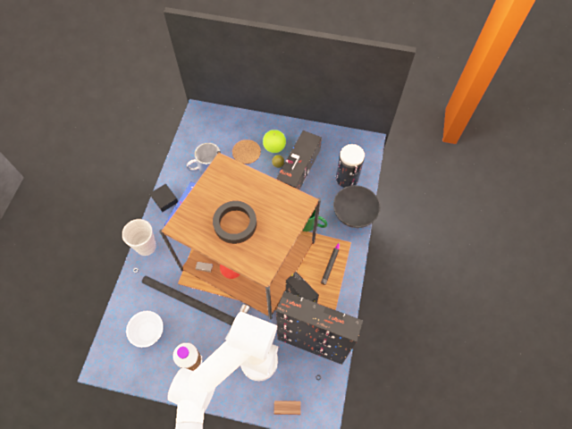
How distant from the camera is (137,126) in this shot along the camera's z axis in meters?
2.51

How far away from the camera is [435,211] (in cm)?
228.6

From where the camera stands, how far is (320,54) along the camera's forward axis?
1.41 metres

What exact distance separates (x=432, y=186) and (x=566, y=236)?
0.65m

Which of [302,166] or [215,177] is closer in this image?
[215,177]

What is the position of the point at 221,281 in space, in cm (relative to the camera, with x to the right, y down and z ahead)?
(-19.0, 19.6, 140.3)

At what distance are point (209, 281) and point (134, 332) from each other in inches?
9.80

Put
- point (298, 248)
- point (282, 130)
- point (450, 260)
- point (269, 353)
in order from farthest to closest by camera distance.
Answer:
point (450, 260) > point (282, 130) > point (298, 248) > point (269, 353)

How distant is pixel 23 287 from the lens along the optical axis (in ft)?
6.92

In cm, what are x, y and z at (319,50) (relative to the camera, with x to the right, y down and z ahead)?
(9.8, -47.9, 139.5)

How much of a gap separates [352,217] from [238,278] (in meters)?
0.41

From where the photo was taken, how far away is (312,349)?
1.28 metres

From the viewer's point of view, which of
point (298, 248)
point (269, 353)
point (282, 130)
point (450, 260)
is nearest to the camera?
point (269, 353)

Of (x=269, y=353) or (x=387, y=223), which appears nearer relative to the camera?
(x=269, y=353)

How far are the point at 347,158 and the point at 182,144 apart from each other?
1.905 ft

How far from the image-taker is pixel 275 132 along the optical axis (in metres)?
1.58

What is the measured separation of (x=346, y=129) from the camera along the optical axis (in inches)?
65.93

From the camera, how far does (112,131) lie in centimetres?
249.0

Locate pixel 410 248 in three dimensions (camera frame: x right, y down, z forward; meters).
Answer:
(0.574, 0.154, 2.200)

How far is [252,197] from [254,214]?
0.218ft

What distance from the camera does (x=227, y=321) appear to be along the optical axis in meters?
1.34

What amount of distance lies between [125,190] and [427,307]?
4.967 feet
